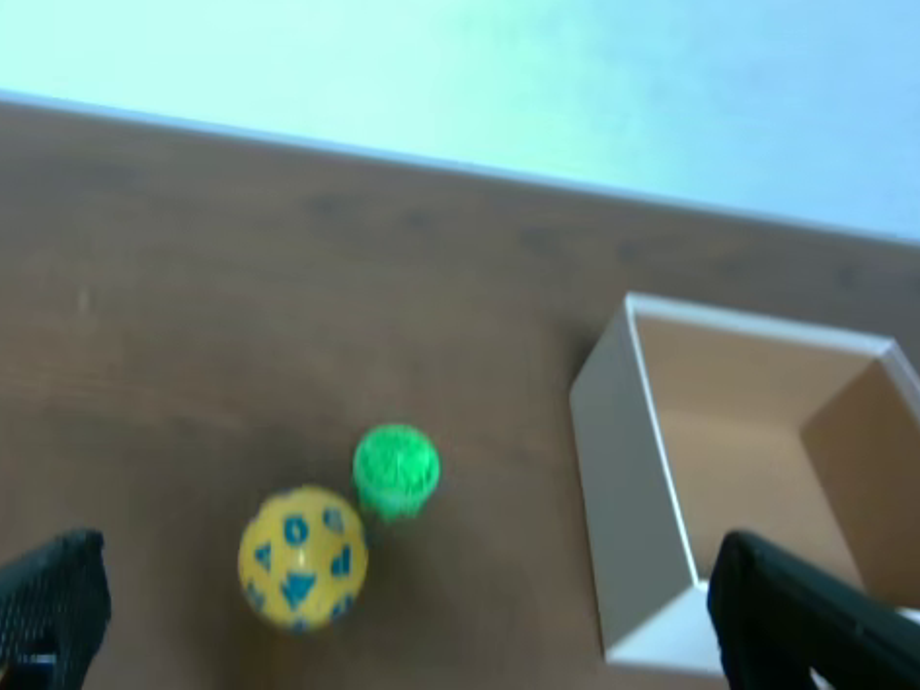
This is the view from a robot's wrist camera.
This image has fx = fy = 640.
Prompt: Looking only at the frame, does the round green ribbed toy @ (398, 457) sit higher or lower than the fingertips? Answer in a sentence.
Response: In the frame, the round green ribbed toy @ (398, 457) appears higher than the fingertips.

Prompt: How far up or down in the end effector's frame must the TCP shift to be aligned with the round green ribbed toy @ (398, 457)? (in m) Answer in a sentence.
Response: The TCP, moving up or down in the end effector's frame to center on the round green ribbed toy @ (398, 457), needs to go 0.15 meters down.

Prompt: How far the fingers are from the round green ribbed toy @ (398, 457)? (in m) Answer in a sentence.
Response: The round green ribbed toy @ (398, 457) is located 0.28 meters from the end effector's fingertips.

